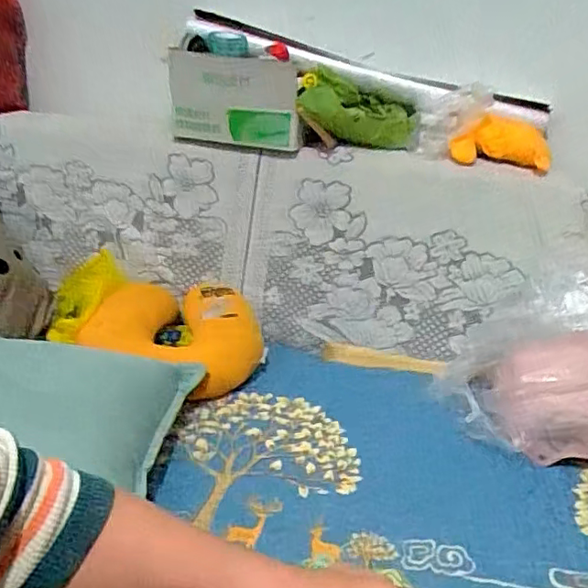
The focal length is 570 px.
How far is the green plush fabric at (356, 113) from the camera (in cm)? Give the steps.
Edges: (298, 91), (412, 139)
Real span ≈ 22.6 cm
Span in pixels = √((412 − 298)² + (139 − 91)²) = 124 px
Depth = focal length × real span ÷ span in pixels = 570 × 22.6 ÷ 124 = 103.9 cm
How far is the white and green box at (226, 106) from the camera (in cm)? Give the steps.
Edges: (169, 93), (296, 108)
Real span ≈ 22.5 cm
Span in pixels = √((296 − 169)² + (108 − 93)²) = 128 px
Depth = focal length × real span ÷ span in pixels = 570 × 22.5 ÷ 128 = 100.2 cm
